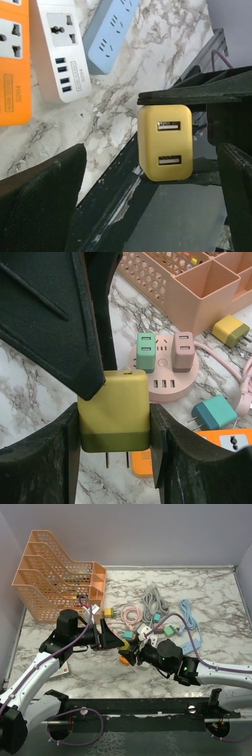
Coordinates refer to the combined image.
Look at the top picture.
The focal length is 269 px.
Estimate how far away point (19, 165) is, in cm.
28.0
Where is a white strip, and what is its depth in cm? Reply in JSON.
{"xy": [57, 31], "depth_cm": 28.6}
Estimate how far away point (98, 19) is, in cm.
35.2
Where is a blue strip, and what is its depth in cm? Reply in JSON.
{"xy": [116, 13], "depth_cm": 36.7}
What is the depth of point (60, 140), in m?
0.324
